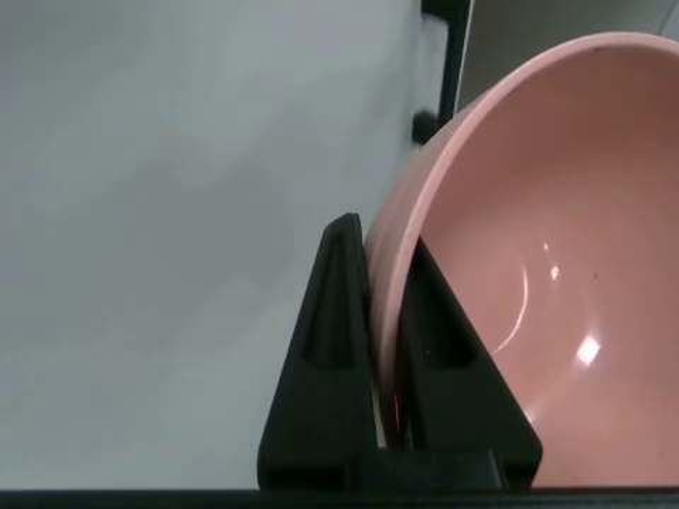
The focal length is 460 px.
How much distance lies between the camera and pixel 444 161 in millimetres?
95

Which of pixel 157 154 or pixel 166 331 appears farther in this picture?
pixel 166 331

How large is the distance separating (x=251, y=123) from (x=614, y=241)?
15.4cm

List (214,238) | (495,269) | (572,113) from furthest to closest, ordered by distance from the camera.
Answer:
(214,238), (495,269), (572,113)

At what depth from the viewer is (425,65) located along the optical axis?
26.2cm

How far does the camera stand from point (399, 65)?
0.817ft

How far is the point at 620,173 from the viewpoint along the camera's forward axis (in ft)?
0.493

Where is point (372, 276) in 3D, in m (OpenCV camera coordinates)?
(0.007, 0.005, 0.099)

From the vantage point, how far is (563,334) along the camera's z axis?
0.172 meters

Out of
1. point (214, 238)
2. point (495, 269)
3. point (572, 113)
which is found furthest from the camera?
point (214, 238)

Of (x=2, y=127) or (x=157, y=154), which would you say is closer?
(x=2, y=127)

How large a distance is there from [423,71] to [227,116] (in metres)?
0.125

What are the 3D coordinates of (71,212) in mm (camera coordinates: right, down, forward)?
(-103, -16, 176)

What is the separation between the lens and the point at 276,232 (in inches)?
10.38

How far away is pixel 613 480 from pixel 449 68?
20.5 centimetres

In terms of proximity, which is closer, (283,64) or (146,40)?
(146,40)

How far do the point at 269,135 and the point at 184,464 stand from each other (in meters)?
0.277

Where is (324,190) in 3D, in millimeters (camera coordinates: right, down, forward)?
(-9, -37, 270)

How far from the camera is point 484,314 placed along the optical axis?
16.7 centimetres

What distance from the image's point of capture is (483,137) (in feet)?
0.435

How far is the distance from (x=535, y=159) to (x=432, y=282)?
3.00 inches

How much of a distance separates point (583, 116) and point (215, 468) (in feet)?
1.298

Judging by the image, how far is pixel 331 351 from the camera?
8.5 centimetres
